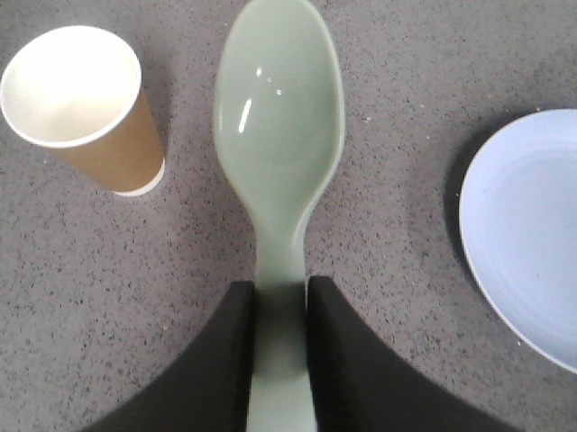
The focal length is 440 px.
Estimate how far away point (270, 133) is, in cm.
13.6
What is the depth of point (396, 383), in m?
0.07
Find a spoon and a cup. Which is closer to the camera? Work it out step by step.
Spoon: pixel (279, 103), depth ≈ 13.7 cm
Cup: pixel (73, 96), depth ≈ 33.9 cm
Depths: 13.7 < 33.9
Answer: spoon
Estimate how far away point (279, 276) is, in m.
0.12
